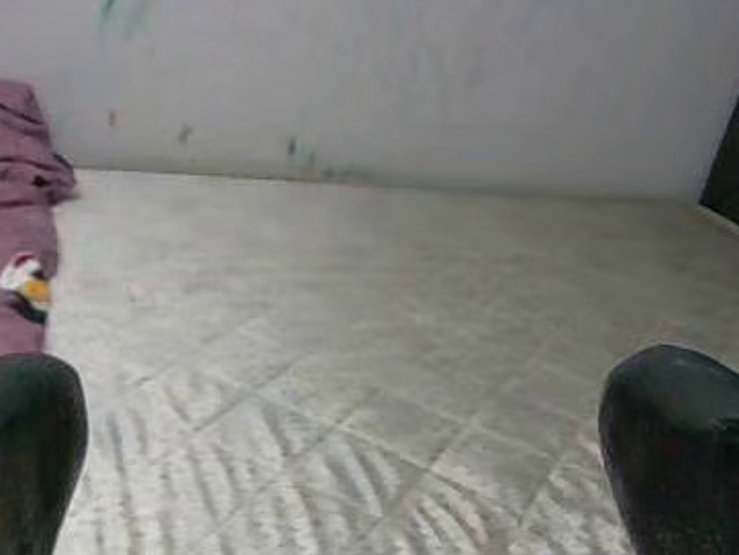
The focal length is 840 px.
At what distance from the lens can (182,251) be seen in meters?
1.097

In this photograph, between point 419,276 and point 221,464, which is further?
point 419,276

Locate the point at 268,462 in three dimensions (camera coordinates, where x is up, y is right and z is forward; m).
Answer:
(-0.164, -0.090, 0.723)

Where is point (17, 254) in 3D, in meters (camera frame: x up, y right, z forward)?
(0.028, -0.412, 0.943)

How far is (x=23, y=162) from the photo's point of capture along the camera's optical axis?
111.8cm

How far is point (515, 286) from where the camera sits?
1.186m

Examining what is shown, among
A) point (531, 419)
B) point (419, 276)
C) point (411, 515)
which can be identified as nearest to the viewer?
point (411, 515)

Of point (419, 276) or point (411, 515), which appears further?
point (419, 276)

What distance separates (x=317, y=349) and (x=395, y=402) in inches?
4.79

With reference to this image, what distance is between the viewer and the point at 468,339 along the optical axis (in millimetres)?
1012

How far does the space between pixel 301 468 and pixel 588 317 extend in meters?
0.553

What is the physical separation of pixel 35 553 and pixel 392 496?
64.8 cm

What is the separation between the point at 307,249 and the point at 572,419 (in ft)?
1.510

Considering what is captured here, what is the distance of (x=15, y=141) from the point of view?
3.760 ft

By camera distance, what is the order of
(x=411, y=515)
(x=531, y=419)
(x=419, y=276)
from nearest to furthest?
1. (x=411, y=515)
2. (x=531, y=419)
3. (x=419, y=276)

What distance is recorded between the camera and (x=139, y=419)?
0.744m

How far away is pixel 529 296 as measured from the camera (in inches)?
45.87

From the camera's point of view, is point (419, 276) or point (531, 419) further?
point (419, 276)

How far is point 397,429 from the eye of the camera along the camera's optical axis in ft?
2.651

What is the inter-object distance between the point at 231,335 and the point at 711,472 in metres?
0.859

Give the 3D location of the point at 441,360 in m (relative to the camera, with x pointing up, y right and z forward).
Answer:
(-0.095, 0.081, 0.951)

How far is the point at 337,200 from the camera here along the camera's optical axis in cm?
139.2

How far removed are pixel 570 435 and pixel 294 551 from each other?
0.350 metres
